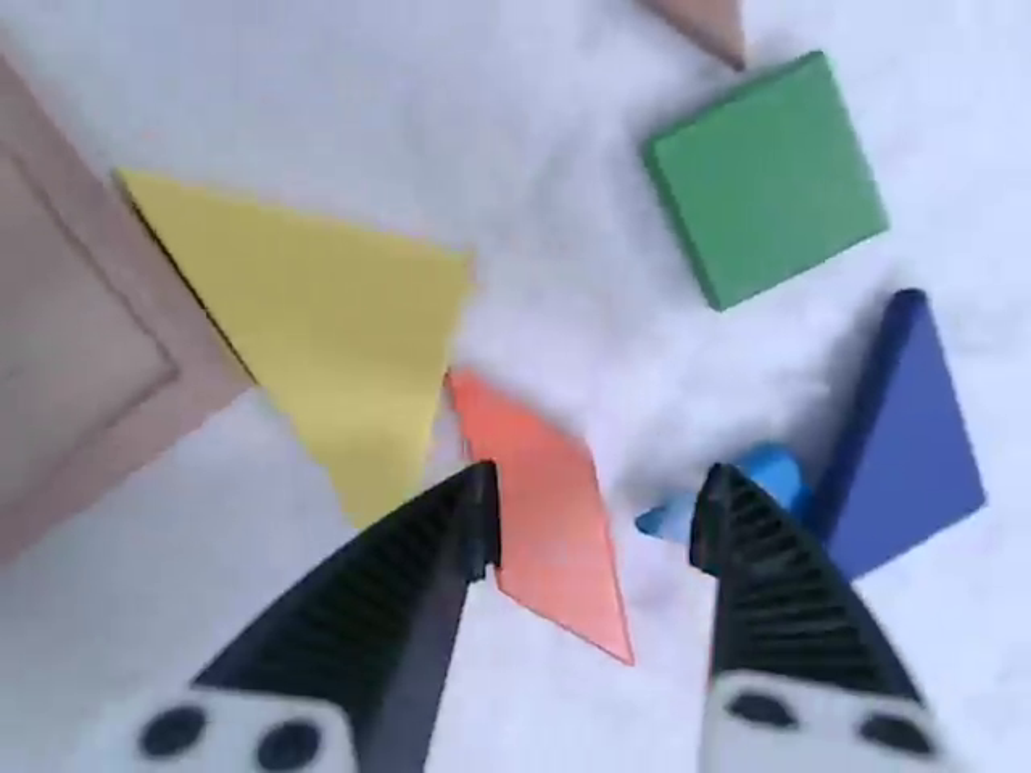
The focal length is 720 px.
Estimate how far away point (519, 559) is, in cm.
15.3
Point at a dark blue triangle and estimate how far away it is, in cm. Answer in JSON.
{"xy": [902, 427], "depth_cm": 14.2}
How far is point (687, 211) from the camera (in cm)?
13.5
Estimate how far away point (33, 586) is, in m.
0.16
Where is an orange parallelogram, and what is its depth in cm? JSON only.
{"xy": [548, 516], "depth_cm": 15.2}
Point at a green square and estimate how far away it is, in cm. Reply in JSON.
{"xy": [772, 179], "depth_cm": 13.3}
